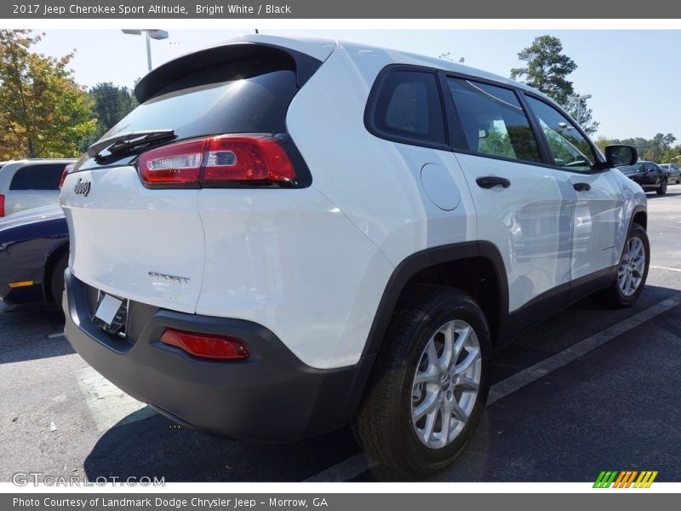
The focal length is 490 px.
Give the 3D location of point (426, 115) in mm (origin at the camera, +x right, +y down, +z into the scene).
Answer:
(408, -668, 2340)

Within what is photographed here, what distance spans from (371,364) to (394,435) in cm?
33

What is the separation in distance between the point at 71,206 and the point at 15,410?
4.72ft

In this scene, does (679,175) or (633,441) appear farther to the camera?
(679,175)

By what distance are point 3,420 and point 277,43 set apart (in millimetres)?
2583

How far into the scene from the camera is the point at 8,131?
657 inches

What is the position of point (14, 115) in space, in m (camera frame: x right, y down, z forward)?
(-10.87, -4.68, 16.39)

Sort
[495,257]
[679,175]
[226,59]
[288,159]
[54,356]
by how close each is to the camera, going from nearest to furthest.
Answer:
[288,159] < [226,59] < [495,257] < [54,356] < [679,175]

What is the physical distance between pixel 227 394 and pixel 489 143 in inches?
75.5

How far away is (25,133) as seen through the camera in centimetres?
1697

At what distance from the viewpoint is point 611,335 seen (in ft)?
13.0

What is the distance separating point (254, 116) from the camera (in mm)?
1765

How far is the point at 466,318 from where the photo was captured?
2291mm

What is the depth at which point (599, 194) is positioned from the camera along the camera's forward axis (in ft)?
12.0

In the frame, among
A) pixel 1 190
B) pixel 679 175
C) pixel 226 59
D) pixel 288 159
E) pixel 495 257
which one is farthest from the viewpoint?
pixel 679 175

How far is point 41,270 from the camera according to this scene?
4164 mm

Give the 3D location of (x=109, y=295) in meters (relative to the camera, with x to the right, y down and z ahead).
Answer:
(-1.01, 0.18, 2.14)

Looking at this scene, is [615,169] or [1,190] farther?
[1,190]

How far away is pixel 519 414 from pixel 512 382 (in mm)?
420

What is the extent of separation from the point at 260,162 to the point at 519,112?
2.12 m

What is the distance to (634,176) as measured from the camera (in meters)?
22.3

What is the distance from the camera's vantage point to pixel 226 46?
2039 millimetres
